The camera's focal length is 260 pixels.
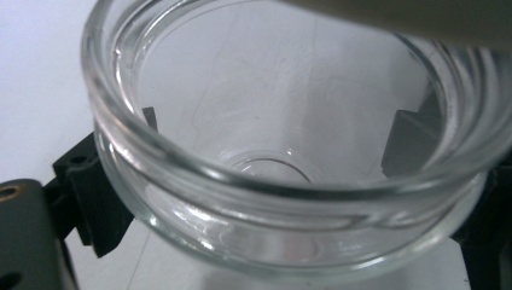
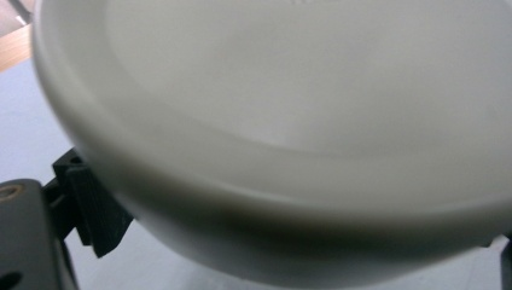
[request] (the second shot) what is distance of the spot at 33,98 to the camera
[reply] 22.4 cm, roughly.
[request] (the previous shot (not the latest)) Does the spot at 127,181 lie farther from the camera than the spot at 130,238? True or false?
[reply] false
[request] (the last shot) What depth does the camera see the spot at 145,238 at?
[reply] Close to 16.2 cm.
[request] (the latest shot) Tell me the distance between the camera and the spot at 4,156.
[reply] It's about 19.2 cm away.
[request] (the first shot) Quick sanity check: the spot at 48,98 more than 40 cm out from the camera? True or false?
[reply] false
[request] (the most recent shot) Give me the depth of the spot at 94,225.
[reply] Depth: 7.0 cm.
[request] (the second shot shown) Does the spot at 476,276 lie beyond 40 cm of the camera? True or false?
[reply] false
